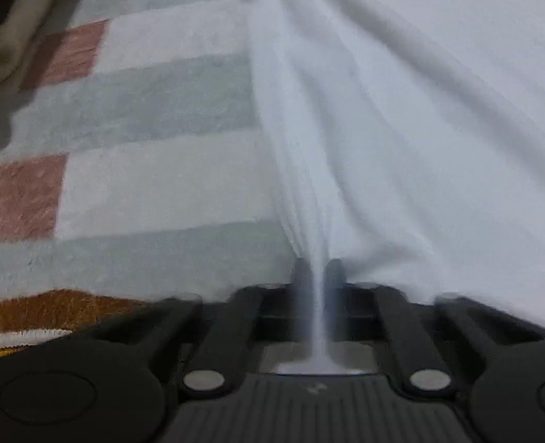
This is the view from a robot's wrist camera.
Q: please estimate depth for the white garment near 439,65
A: 193 millimetres
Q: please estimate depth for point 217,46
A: 216 millimetres
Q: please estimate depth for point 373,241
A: 159 millimetres
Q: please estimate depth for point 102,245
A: 169 millimetres
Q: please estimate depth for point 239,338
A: 77 millimetres
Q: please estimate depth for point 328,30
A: 212 millimetres
